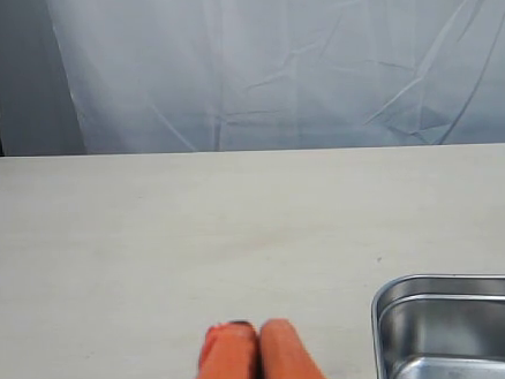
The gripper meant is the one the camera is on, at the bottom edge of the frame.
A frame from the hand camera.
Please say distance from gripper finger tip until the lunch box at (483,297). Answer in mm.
282 mm
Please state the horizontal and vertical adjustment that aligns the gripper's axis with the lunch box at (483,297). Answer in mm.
right by 145 mm and down by 104 mm
